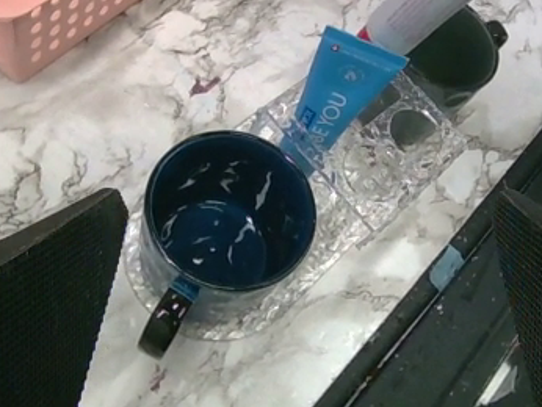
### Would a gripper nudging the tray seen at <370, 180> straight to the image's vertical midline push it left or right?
Left.

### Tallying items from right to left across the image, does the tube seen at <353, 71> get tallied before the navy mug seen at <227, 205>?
Yes.

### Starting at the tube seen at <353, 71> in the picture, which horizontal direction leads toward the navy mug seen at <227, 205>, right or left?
Left.

